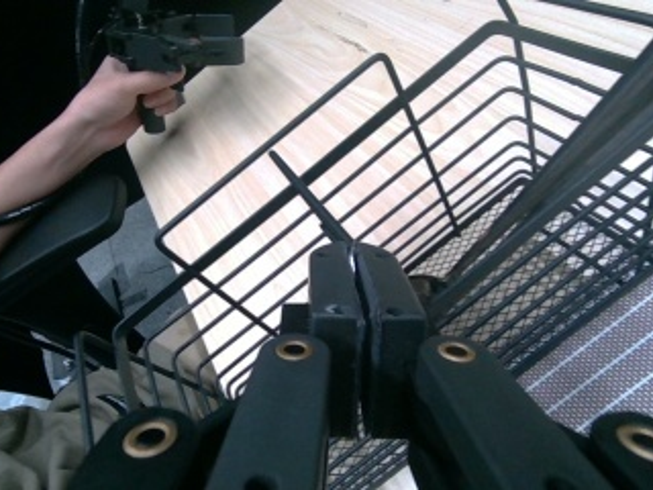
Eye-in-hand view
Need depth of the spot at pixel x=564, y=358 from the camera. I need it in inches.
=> 8.8 in.
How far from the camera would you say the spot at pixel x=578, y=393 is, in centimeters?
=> 21.3 cm.
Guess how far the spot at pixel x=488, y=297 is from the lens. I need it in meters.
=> 0.254 m.
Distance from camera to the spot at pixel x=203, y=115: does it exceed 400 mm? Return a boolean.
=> True
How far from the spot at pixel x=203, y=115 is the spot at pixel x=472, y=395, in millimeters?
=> 497 mm.
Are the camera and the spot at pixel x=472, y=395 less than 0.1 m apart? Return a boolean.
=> True
